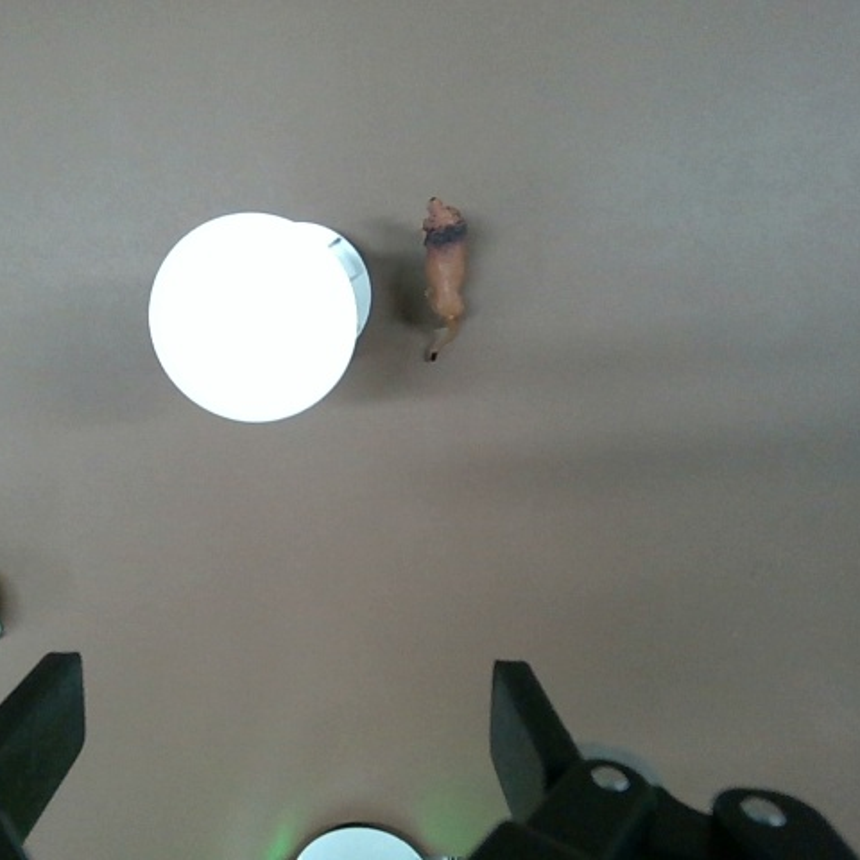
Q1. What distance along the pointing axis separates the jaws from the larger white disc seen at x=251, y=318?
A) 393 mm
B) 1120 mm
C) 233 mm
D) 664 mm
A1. C

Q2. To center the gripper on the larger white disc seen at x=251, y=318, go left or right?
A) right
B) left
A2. B

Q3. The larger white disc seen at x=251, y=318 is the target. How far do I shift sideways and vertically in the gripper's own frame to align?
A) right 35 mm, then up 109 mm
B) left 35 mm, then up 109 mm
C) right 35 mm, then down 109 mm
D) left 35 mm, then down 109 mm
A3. B

